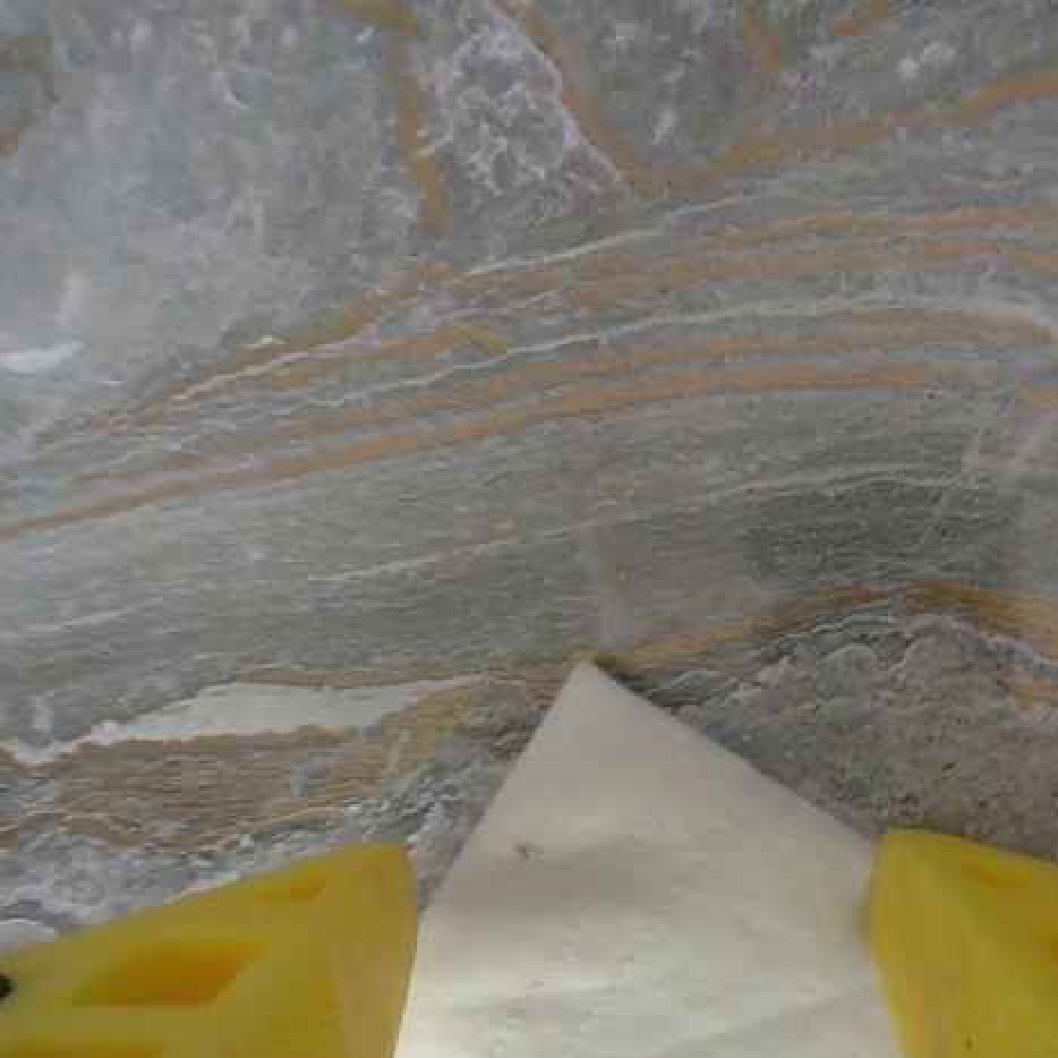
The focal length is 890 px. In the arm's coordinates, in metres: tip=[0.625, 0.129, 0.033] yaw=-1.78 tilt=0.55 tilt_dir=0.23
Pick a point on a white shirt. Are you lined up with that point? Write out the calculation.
White shirt: pixel (635, 907)
Where the gripper would land: (660, 862)
Error right in the picture ~ -0.003 m
Error up in the picture ~ -0.005 m
Picture right, in the arm's axes = (cos(yaw), sin(yaw)) = (cos(-1.78), sin(-1.78)) = (-0.208, -0.978)
Picture up, in the arm's axes = (-sin(yaw), cos(yaw)) = (0.978, -0.208)
Move = error right * picture right + error up * picture up = -0.003 * (-0.208, -0.978) + (-0.005) * (0.978, -0.208) = (-0.004, 0.004) m
New position = tip + move = (0.625, 0.129) + (-0.004, 0.004) = (0.621, 0.133) m
Length of the move = sqrt((-0.004)**2 + 0.004**2) = 0.006 m
Lined up (within 0.02 m)? 0.006 < 0.02, so yes
